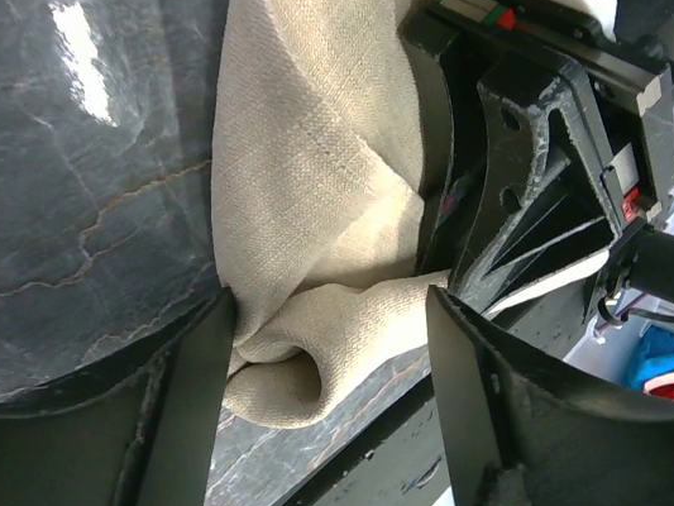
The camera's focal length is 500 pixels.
The camera is separated from the spot at pixel <103, 286> by 0.124 m.
The direct distance between the spot at pixel <81, 500> and the spot at pixel <578, 248> works out to 0.182 m.
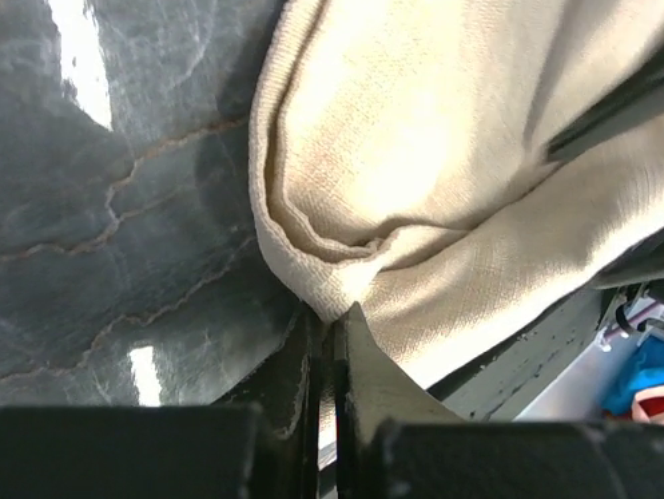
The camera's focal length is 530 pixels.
The camera is separated from the spot at pixel <159, 129> by 0.095 m.
The direct distance between the spot at pixel <461, 82> and the spot at pixel <523, 272> works out to 0.072 m.
